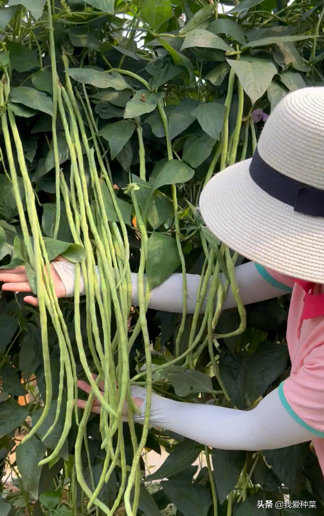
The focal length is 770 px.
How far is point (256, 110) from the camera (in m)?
1.373
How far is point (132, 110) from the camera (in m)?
1.298
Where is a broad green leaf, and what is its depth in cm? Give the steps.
Location: (274, 41)
Endpoints: (242, 47), (309, 36)
Apparent size = √((309 − 242)² + (47 − 36)²) = 68 px
Real size ≈ 11.5 cm
Depth = focal length × real size ÷ apparent size = 770 × 11.5 ÷ 68 = 130.2 cm
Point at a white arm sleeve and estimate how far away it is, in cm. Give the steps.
Location: (173, 288)
Endpoints: (62, 280), (283, 292)
Apparent size = √((283 − 62)² + (292 − 280)²) = 221 px
Real size ≈ 38.9 cm
Depth = focal length × real size ÷ apparent size = 770 × 38.9 ÷ 221 = 135.5 cm
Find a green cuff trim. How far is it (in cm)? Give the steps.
Location: (272, 279)
Endpoints: (254, 264), (290, 292)
Apparent size = √((290 − 254)² + (292 − 264)²) = 46 px
Real size ≈ 8.0 cm
Depth = focal length × real size ÷ apparent size = 770 × 8.0 ÷ 46 = 133.9 cm
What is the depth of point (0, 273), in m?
1.275
